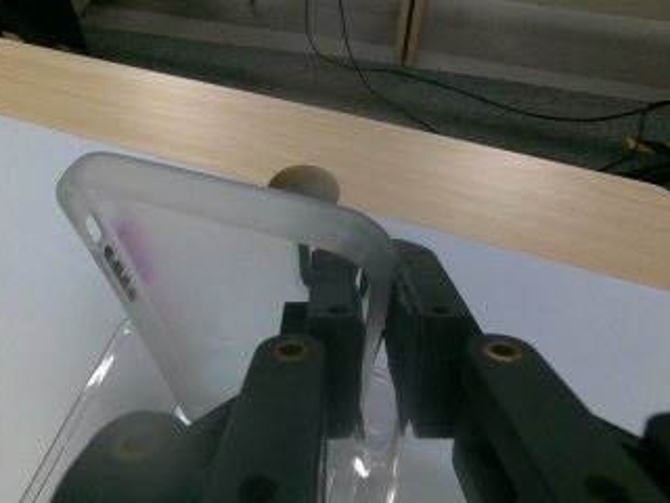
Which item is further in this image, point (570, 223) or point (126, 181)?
point (570, 223)

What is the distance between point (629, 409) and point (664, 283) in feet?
0.342

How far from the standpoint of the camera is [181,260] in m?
0.094

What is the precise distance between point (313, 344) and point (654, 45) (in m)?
1.789

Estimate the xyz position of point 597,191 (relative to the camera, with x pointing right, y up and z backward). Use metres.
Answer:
(0.180, 0.041, -0.313)

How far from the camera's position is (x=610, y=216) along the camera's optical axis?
0.301 meters

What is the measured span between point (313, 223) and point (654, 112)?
169.0cm

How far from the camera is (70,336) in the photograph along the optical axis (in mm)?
226

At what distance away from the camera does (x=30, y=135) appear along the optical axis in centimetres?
30.3

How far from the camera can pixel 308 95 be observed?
4.638ft

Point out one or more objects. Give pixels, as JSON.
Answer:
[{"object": "frosted clear phone case", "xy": [218, 283]}]

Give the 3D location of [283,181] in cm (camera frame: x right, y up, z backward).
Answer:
(-3.5, 4.8, -31.2)

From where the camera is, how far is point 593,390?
21.6 cm

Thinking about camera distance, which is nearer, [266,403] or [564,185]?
[266,403]

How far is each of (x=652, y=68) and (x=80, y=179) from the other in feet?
5.921

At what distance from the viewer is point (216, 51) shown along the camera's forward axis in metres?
1.532

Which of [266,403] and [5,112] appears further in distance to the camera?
[5,112]

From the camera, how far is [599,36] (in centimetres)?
141.8
